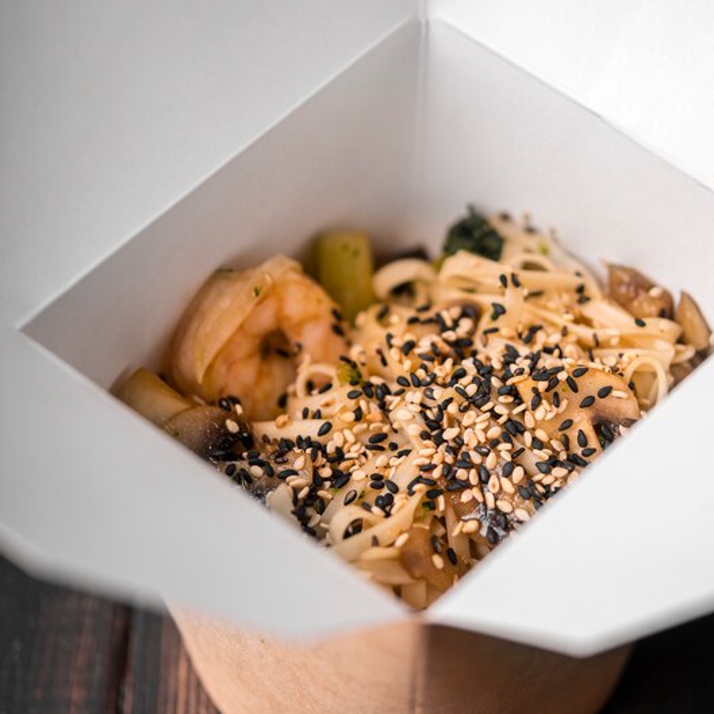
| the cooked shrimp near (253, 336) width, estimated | 0.033 metres. |
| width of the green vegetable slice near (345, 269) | 0.012 metres. |
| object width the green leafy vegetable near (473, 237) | 0.011 metres. |
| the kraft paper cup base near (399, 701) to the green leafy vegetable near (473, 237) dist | 0.110 metres. |
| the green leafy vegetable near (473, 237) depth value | 0.349 metres. |
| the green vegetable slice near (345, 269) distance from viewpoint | 0.345 metres. |
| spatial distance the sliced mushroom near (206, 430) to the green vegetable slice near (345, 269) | 0.051 metres. |
